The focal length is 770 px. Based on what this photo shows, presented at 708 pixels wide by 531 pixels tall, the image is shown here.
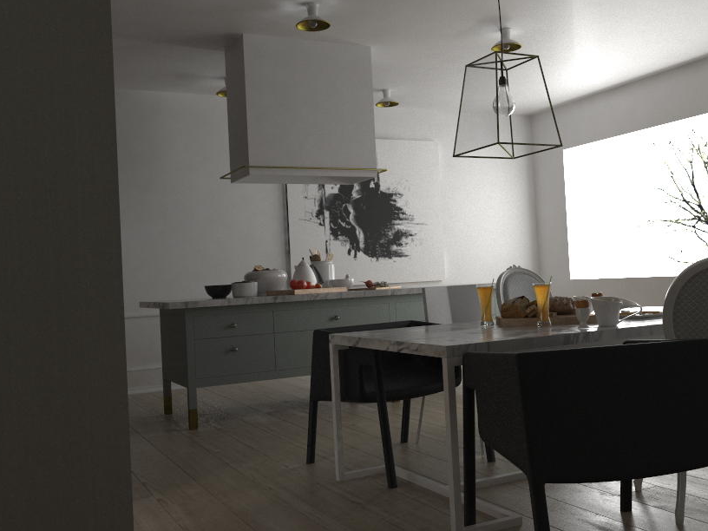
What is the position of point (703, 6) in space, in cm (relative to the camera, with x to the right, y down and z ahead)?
(216, -160, 470)

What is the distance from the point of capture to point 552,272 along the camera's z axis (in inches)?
299

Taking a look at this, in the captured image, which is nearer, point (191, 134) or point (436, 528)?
point (436, 528)

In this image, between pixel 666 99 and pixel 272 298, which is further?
pixel 666 99

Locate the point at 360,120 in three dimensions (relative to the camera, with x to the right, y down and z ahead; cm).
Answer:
(4, -98, 518)

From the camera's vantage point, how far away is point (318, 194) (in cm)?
671

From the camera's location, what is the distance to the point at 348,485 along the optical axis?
2.98m

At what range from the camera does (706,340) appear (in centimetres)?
201

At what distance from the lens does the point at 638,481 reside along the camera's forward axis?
106 inches

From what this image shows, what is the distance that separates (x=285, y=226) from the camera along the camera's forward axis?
6611mm

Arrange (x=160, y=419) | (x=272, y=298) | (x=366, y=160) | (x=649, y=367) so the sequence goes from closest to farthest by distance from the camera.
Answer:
(x=649, y=367)
(x=272, y=298)
(x=160, y=419)
(x=366, y=160)

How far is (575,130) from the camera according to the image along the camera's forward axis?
723cm

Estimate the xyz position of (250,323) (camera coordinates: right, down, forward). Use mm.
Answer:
(-603, 336, 4506)

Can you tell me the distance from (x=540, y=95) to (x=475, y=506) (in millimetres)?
5072

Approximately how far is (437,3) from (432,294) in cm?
182

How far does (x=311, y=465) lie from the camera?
3.34 meters

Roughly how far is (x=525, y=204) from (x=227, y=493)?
215 inches

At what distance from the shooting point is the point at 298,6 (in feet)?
14.5

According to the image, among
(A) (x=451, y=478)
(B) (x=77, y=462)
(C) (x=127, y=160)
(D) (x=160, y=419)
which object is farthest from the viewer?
(C) (x=127, y=160)

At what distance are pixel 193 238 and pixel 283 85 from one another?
1.82 m

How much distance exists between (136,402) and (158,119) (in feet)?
7.32

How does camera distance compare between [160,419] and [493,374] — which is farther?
[160,419]

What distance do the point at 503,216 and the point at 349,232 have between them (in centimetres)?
174
